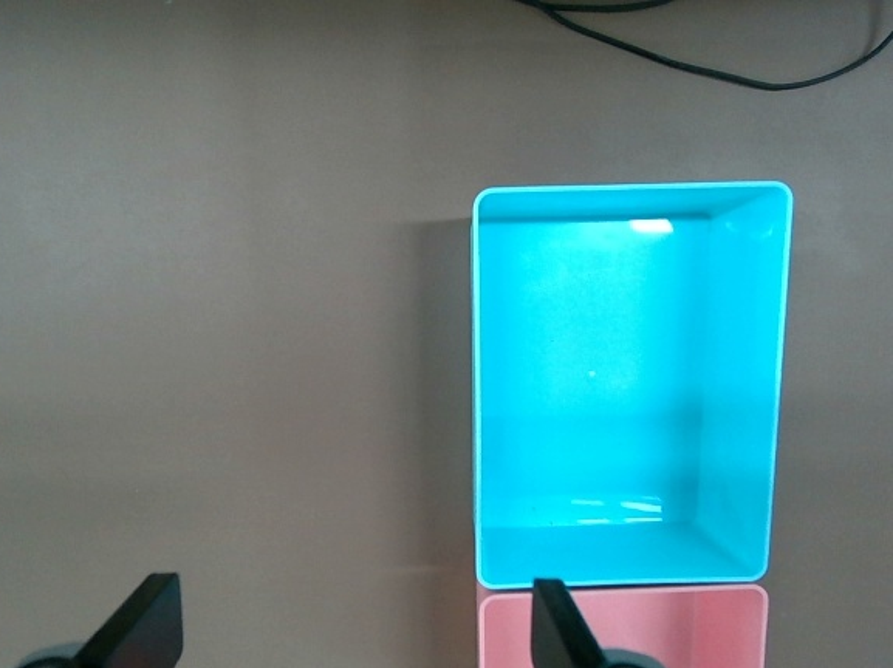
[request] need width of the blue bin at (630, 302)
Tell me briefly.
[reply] Best guess: 9.7 inches.
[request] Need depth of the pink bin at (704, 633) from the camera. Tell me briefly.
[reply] Maybe 22.5 inches.
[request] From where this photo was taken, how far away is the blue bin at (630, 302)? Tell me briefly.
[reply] 21.8 inches or so.
